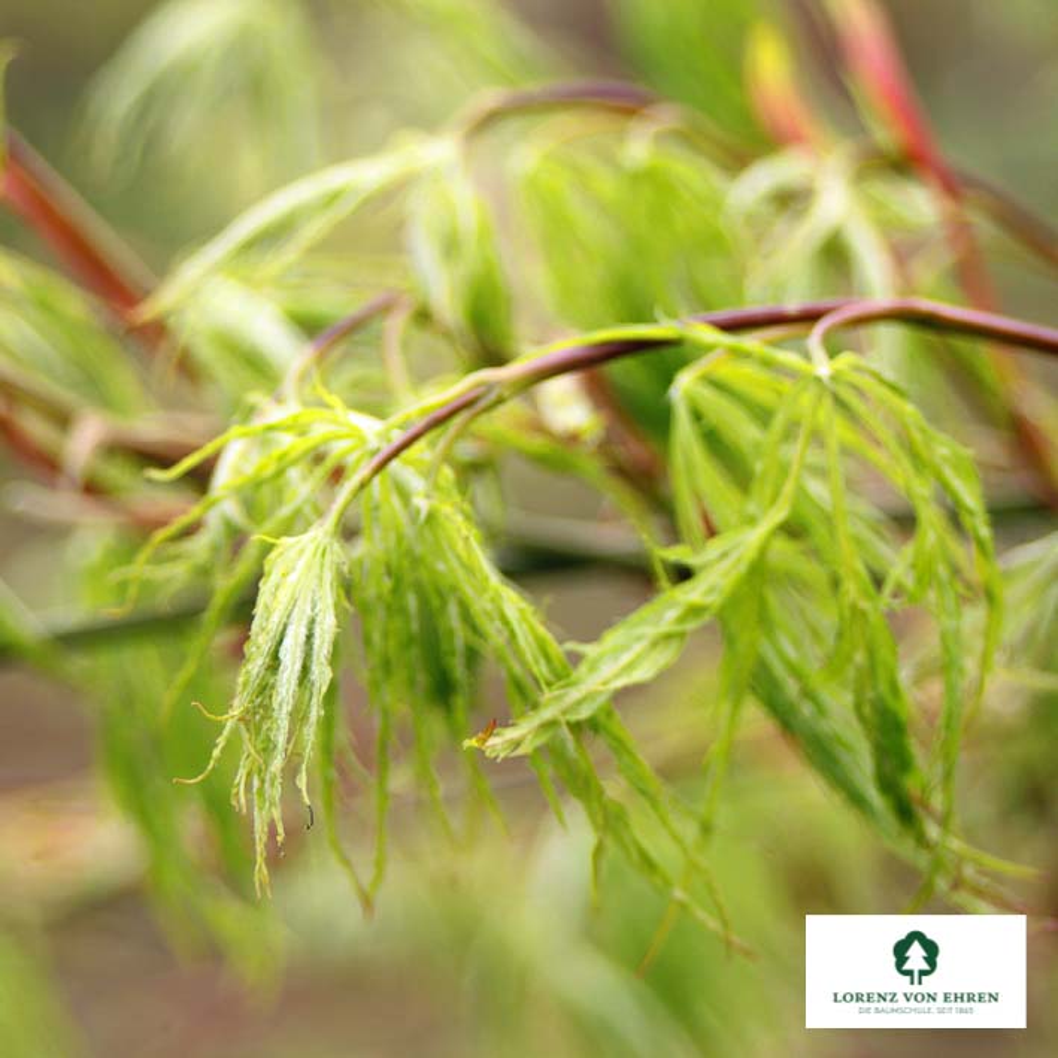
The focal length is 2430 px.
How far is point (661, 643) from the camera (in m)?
0.403
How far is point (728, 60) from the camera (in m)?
0.662
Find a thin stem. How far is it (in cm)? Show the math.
Location: (337, 336)
Edges: (282, 384), (399, 291)
Size in the image = √((399 − 282)² + (384 − 291)²) = 149 px
Physical size ≈ 2.8 cm
Distance from the camera = focal length × physical size ÷ size in the image = 2430 × 2.8 ÷ 149 = 45.7 cm
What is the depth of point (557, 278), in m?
0.541
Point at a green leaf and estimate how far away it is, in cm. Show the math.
Location: (293, 220)
Edges: (144, 306), (445, 142)
Size in the image = √((445 − 144)² + (306 − 142)²) = 343 px
Physical size ≈ 7.1 cm
Distance from the camera = focal length × physical size ÷ size in the image = 2430 × 7.1 ÷ 343 = 50.3 cm
